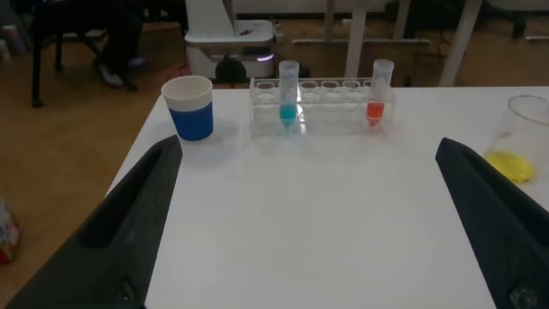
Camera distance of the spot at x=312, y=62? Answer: 2.506 metres.
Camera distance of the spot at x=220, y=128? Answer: 0.579 metres.
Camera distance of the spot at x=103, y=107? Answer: 2.028 metres.
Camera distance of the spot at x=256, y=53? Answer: 2.175 metres.
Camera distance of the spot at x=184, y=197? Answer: 0.455 metres.
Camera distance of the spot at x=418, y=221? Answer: 0.415 metres.
